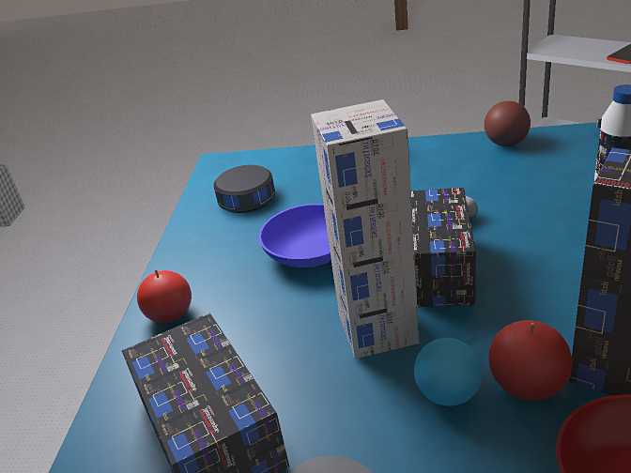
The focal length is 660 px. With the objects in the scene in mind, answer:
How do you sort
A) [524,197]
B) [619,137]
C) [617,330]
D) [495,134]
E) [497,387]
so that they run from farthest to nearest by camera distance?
[495,134] > [524,197] > [619,137] > [497,387] > [617,330]

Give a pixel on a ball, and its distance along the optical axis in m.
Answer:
(448, 372), 0.559 m

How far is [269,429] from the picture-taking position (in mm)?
527

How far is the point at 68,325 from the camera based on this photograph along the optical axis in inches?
77.32

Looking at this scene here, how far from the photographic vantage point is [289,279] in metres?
0.781

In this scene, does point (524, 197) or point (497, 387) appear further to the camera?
point (524, 197)

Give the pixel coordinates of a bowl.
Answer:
[297,236]

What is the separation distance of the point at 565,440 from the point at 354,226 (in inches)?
9.56

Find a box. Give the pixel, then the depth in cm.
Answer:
(369, 223), 57.4 cm

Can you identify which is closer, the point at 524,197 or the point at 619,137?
the point at 619,137

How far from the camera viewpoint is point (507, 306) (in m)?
0.693

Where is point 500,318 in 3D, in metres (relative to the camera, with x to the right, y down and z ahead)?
(0.191, 0.085, 0.680)

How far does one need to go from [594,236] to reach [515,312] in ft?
0.644

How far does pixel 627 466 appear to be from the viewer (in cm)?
51.6

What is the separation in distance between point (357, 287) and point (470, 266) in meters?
0.137

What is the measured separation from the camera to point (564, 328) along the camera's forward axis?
655mm

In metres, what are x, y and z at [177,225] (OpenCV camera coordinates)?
(-0.192, -0.015, 0.916)

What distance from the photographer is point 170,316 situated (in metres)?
0.720

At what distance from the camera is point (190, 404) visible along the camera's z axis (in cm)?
54.1

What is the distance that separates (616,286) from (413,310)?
189mm
